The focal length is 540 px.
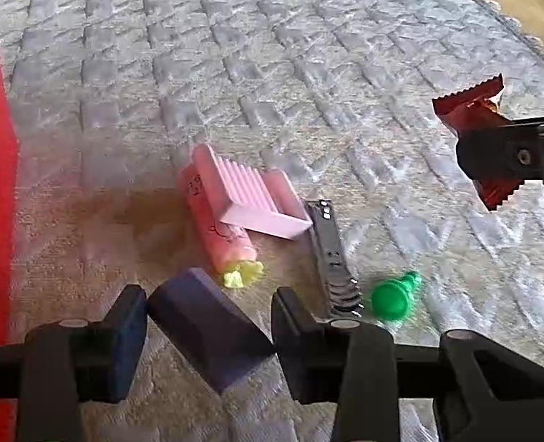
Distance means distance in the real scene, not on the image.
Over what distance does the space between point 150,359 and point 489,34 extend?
1.262ft

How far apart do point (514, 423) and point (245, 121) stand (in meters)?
0.235

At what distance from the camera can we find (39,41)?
31.8 cm

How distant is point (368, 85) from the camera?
323mm

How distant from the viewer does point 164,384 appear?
0.173 meters

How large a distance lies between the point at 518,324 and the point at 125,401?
15.8 centimetres

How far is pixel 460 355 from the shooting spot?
3.63 inches

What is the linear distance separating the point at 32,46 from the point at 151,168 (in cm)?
14.7

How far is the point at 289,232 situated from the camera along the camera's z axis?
0.726ft

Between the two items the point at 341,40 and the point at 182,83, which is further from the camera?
the point at 341,40

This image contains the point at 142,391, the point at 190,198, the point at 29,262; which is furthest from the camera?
the point at 190,198

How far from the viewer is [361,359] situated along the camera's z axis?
0.314ft

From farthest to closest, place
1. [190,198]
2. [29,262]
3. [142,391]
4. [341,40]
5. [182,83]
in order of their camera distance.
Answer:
[341,40], [182,83], [190,198], [29,262], [142,391]

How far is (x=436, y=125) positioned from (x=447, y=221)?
0.263 feet

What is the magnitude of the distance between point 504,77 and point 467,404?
1.136 feet

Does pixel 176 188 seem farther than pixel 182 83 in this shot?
No

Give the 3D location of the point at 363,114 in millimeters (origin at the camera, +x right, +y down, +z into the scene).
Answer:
(53, -59, 299)

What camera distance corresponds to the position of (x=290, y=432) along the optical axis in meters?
0.167

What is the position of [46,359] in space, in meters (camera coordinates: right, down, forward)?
(-0.040, 0.026, 0.089)

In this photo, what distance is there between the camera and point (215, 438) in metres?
0.162

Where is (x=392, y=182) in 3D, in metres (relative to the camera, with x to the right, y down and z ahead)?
(0.060, -0.018, 0.261)

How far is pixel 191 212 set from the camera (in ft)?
0.757

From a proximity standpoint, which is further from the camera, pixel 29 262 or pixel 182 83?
pixel 182 83
